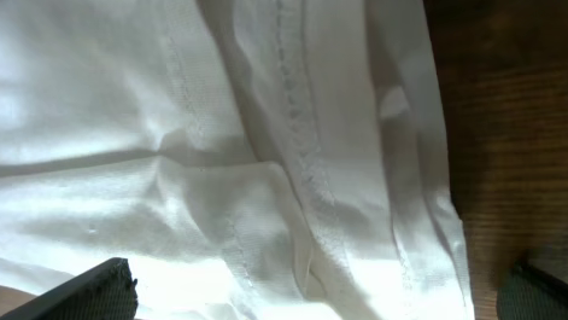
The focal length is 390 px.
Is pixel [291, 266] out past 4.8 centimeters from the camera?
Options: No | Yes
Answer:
Yes
